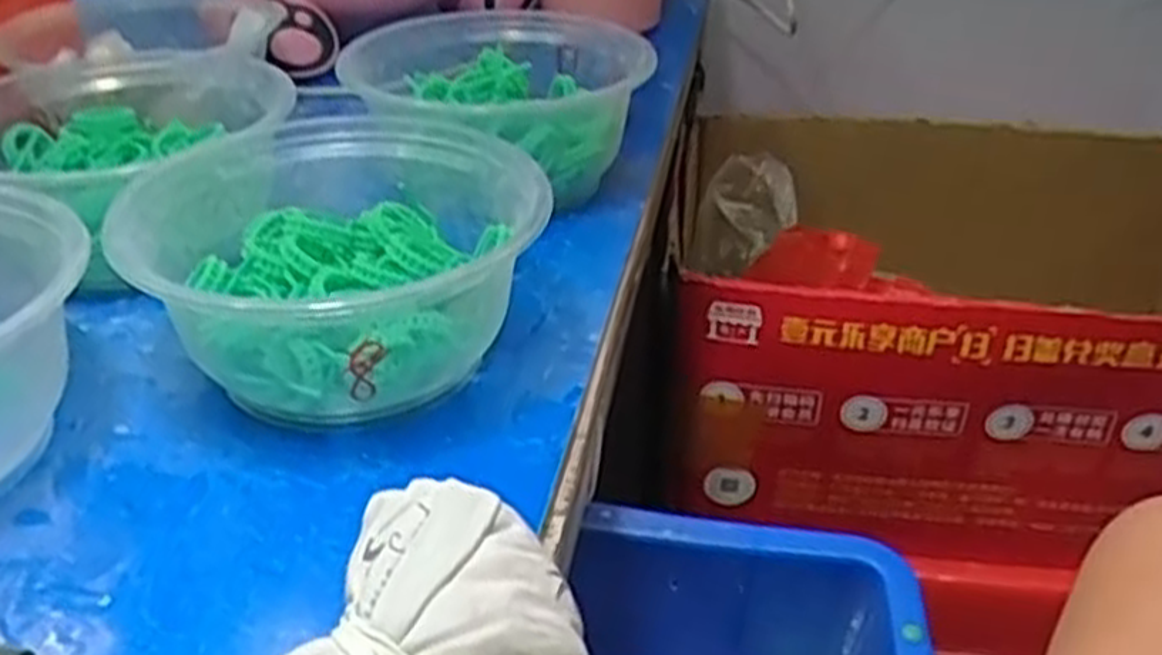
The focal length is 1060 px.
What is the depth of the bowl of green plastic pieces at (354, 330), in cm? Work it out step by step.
Opposite edges: (102, 225), (546, 225)
True size ~ 15.1 cm
Apparent size = 546 - 102 = 444 px
Depth = focal length * true size / apparent size = 1060 * 15.1 / 444 = 36.0 cm
